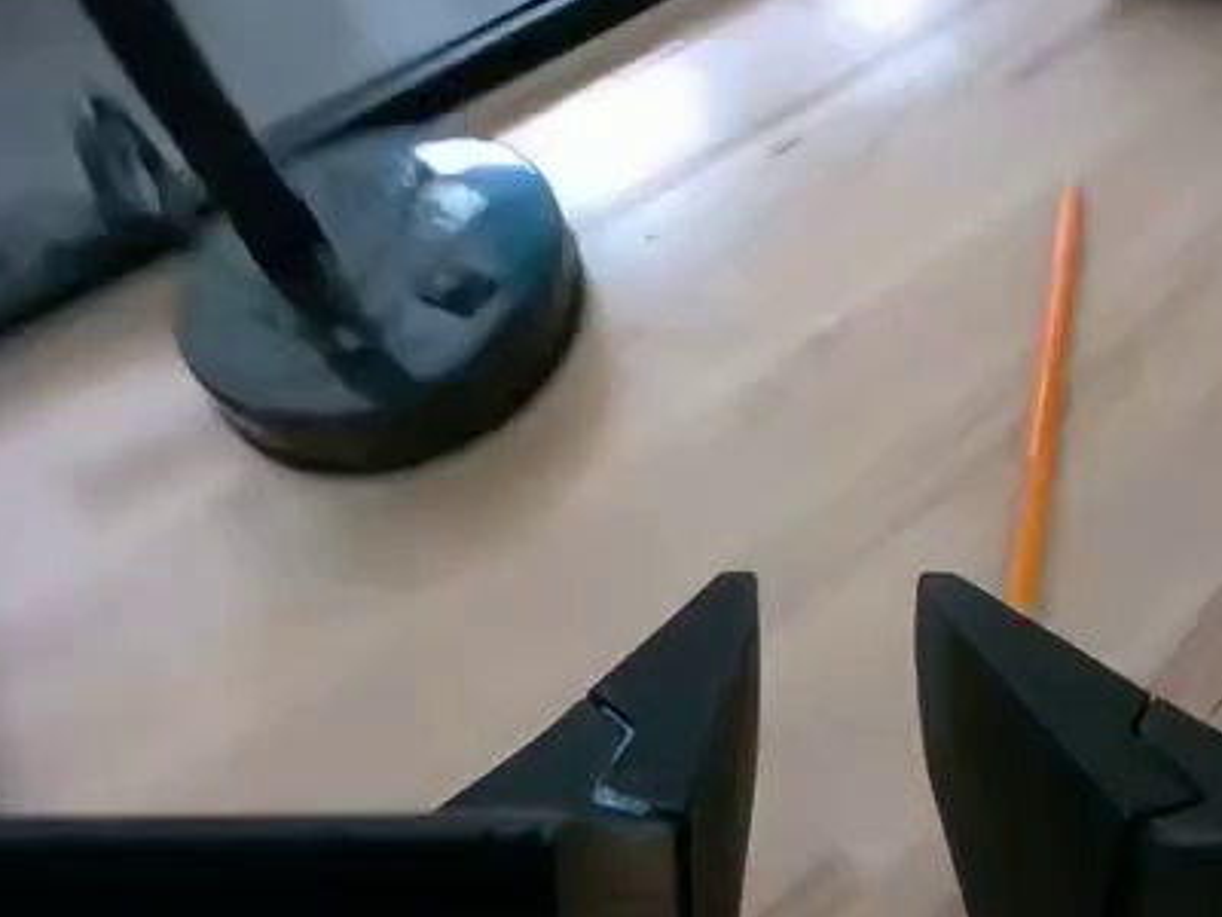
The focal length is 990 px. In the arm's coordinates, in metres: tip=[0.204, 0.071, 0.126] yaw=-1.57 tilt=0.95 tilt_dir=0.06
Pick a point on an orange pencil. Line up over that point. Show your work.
Orange pencil: pixel (1067, 264)
Spot straight below the gripper: (862, 873)
Gap right in the picture ~ 0.076 m
Gap up in the picture ~ 0.181 m
Picture right, in the arm's axes = (cos(yaw), sin(yaw)) = (cos(-1.57), sin(-1.57)) = (0.001, -1.000)
Picture up, in the arm's axes = (-sin(yaw), cos(yaw)) = (1.000, 0.001)
Move = gap right * picture right + gap up * picture up = 0.076 * (0.001, -1.000) + 0.181 * (1.000, 0.001) = (0.181, -0.076) m
Goal = tip + move = (0.204, 0.071) + (0.181, -0.076) = (0.385, -0.005) m
Distance to move = sqrt(0.181**2 + (-0.076)**2) = 0.196 m
Lined up before moving (within 0.02 m)? 0.196 >= 0.02, so no
